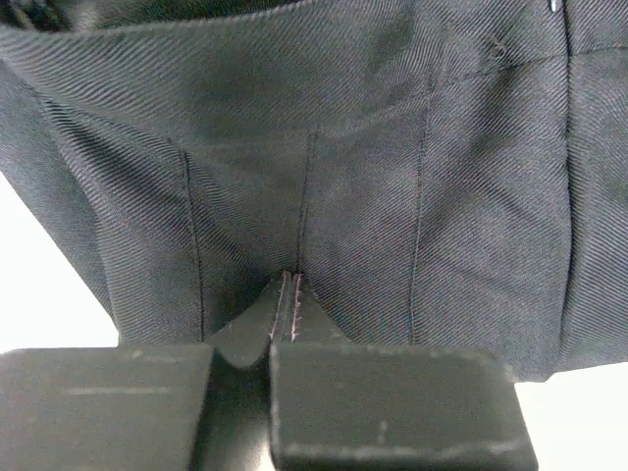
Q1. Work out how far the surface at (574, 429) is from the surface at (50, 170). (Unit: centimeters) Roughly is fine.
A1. 33 centimeters.

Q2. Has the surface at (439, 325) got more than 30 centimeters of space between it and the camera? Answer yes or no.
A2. No.

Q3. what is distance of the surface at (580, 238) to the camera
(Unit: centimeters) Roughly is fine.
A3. 14 centimeters.

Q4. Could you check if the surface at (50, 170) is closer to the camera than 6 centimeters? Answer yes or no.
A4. No.

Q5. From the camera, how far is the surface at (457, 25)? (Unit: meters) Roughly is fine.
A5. 0.12 meters.

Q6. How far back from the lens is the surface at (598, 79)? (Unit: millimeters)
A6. 127 millimeters.

